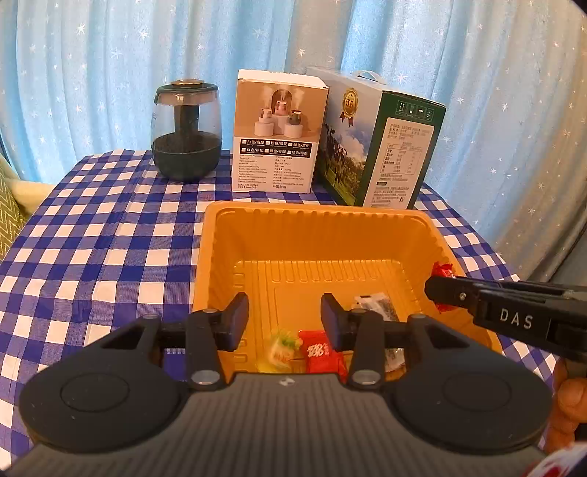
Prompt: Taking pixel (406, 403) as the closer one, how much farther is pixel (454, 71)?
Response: ~0.512 metres

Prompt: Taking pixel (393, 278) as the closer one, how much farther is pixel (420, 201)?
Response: ~0.178 metres

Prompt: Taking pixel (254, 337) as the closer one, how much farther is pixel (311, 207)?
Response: ~0.058 metres

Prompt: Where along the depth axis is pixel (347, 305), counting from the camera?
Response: ~0.289 metres

